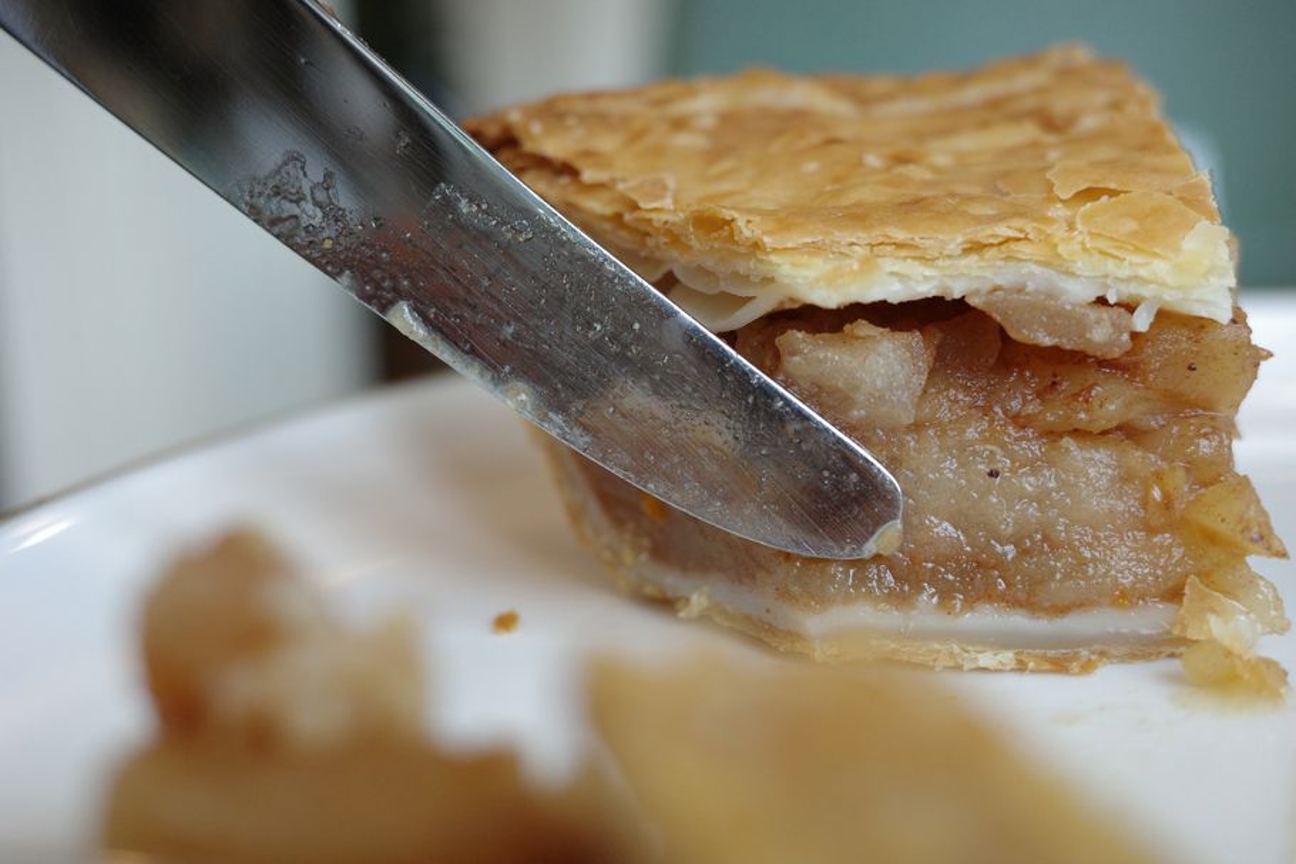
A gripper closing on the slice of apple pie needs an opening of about 10.2 cm.
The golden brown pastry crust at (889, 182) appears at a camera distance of 23.6 cm.
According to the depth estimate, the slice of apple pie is 22.6 cm from the camera.
